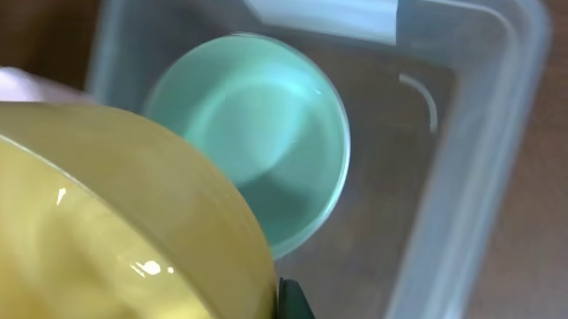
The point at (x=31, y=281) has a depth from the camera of 4.8 in.
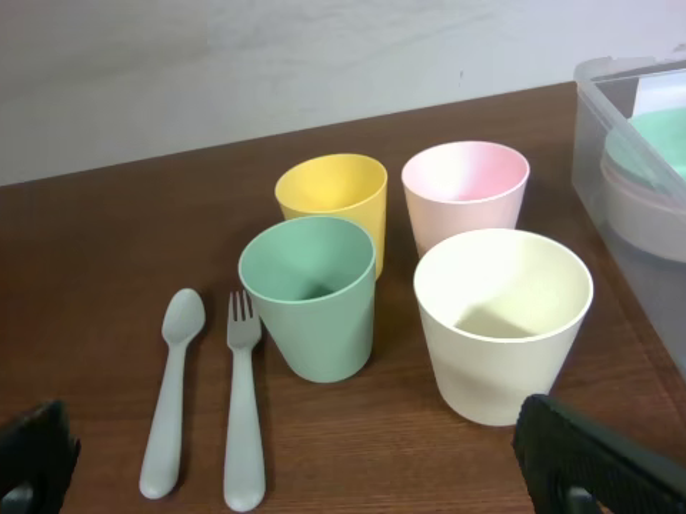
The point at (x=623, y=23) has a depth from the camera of 21.9 in.
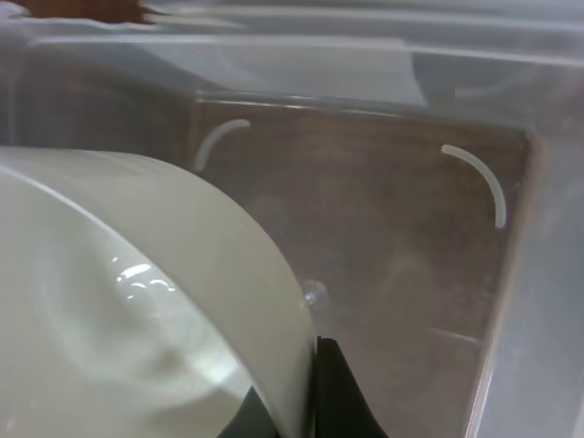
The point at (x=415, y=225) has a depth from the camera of 6.6 in.
